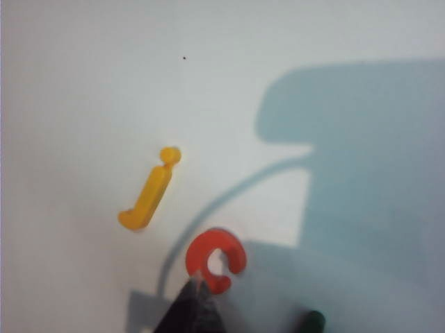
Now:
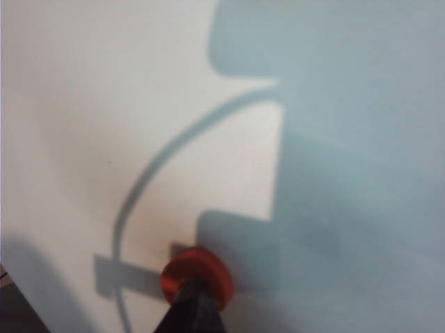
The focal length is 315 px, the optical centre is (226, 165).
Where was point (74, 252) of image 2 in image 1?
out of view
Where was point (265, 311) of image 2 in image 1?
out of view
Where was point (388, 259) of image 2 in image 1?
out of view
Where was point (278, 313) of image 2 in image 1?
out of view
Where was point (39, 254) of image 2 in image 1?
out of view
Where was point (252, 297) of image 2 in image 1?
out of view
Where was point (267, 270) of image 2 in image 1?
out of view
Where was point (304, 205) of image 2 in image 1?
out of view
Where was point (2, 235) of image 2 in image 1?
out of view
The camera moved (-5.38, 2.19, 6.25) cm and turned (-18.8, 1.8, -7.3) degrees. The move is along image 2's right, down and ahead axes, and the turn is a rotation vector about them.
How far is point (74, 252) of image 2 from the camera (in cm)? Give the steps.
In image 1: out of view, so can't triangulate
Depth ≈ 12.5 cm
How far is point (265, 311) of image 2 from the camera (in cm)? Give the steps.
In image 1: out of view, so can't triangulate
Depth ≈ 9.7 cm
